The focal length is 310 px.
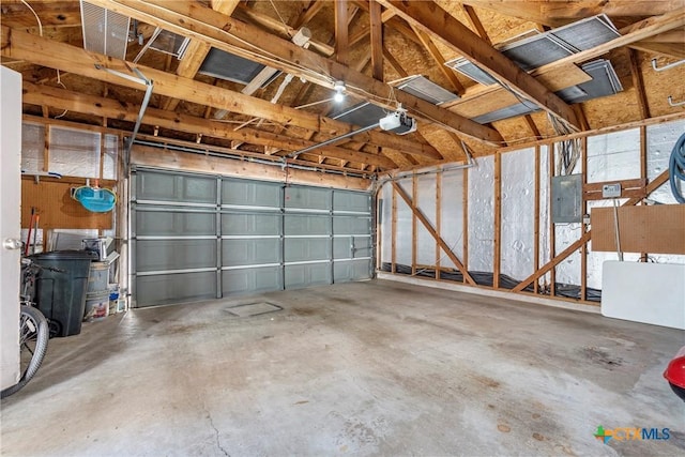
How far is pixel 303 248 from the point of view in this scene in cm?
671

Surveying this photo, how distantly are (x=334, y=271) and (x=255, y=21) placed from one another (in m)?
5.07

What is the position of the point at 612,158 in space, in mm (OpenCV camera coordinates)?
(3997, -1029, 4562)

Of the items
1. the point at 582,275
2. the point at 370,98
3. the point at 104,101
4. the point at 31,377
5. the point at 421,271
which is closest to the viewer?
the point at 31,377

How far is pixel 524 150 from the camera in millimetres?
5457

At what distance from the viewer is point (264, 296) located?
560 cm

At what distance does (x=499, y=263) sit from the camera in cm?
573

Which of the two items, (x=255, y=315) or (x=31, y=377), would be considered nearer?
(x=31, y=377)

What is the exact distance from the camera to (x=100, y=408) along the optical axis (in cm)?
204

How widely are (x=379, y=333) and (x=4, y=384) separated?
122 inches

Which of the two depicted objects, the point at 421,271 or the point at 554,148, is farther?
the point at 421,271

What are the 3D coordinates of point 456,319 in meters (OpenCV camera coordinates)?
(1.54, 1.23, 4.17)

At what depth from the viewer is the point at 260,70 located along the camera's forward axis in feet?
10.5

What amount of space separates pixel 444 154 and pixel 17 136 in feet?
20.8

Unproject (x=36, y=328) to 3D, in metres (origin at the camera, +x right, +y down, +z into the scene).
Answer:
(-2.43, 0.79, 2.45)

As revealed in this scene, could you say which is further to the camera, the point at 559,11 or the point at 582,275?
the point at 582,275

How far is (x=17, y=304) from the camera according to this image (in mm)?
2162

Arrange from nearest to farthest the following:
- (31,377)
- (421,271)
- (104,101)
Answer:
(31,377)
(104,101)
(421,271)

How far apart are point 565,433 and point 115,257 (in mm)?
5094

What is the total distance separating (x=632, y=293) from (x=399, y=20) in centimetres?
470

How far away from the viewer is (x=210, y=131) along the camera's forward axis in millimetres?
4805

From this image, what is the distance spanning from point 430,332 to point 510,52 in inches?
121

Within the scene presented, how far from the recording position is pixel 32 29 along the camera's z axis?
300cm
